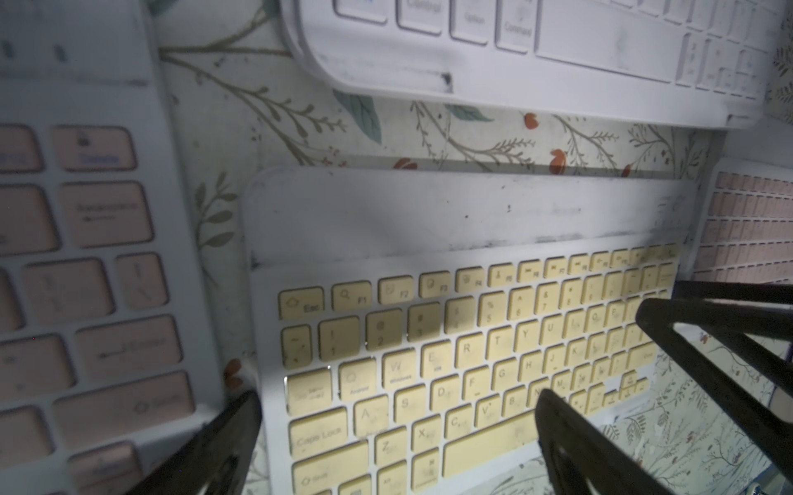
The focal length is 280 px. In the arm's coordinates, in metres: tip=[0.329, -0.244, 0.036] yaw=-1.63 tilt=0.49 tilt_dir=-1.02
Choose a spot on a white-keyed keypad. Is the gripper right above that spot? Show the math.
White-keyed keypad: pixel (537, 51)
Where the gripper would land: (381, 378)
Error right in the picture ≈ 0.050 m
Error up in the picture ≈ 0.109 m
Picture right, in the arm's axes = (cos(yaw), sin(yaw)) = (cos(-1.63), sin(-1.63)) = (-0.059, -0.998)
Picture up, in the arm's axes = (-sin(yaw), cos(yaw)) = (0.998, -0.059)
Move = error right · picture right + error up · picture up = 0.050 · (-0.059, -0.998) + 0.109 · (0.998, -0.059) = (0.106, -0.056) m
New position = tip + move = (0.329, -0.244) + (0.106, -0.056) = (0.435, -0.300) m
Distance to move = √(0.106² + (-0.056)²) = 0.120 m
Lined up (within 0.02 m)? 0.120 ≥ 0.02, so no
